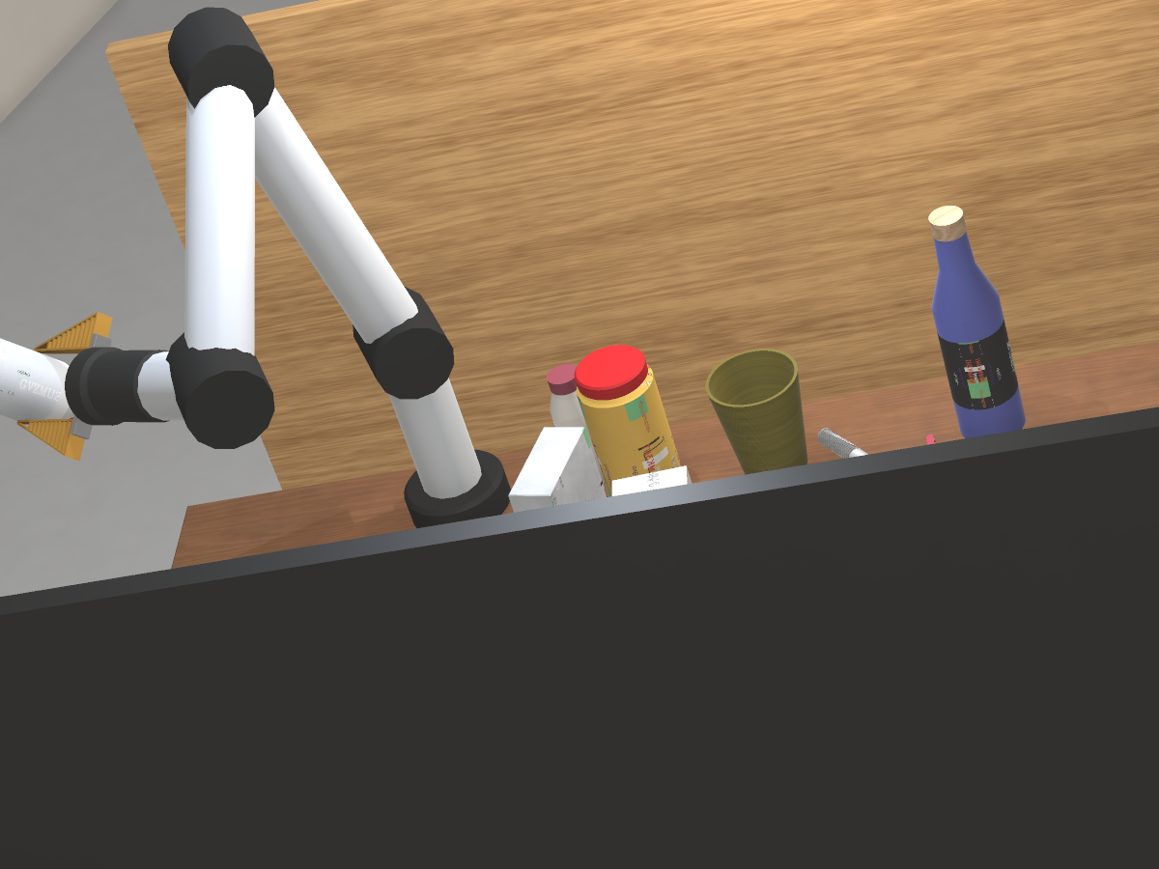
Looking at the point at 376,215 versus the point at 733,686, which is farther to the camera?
the point at 376,215

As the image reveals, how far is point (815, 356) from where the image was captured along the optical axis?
10.450ft

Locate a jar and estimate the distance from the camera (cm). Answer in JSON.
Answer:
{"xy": [624, 413], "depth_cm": 273.2}

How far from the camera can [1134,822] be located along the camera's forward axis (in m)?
2.127

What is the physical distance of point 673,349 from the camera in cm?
319.1

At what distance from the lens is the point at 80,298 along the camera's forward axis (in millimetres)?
4839

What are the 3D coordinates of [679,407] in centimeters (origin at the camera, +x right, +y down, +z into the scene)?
(10.6, -2.8, 323.7)

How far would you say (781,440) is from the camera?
9.021 feet

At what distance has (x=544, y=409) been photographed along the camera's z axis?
10.665 feet

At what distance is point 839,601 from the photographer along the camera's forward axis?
2.021m

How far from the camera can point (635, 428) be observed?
8.999 ft

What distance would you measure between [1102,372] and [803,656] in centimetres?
83.3

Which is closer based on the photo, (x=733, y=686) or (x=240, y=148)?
(x=733, y=686)

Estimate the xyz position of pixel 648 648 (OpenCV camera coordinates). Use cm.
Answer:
(4.6, 14.4, 205.7)

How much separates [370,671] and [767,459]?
756 millimetres

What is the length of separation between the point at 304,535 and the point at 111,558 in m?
1.408

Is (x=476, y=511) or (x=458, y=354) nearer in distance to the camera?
(x=476, y=511)

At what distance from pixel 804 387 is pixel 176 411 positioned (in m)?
0.905
